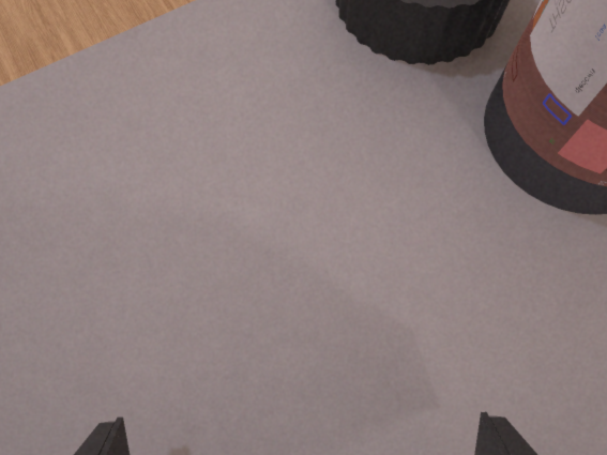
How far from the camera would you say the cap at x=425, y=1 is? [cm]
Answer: 13.8 cm.
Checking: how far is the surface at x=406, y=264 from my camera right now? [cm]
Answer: 13.2 cm.
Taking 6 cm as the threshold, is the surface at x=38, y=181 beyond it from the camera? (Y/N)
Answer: Y.
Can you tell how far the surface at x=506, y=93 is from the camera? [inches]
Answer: 5.2 in.
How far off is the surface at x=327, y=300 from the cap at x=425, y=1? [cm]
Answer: 8.2 cm.
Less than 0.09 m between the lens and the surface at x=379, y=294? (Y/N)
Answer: N.
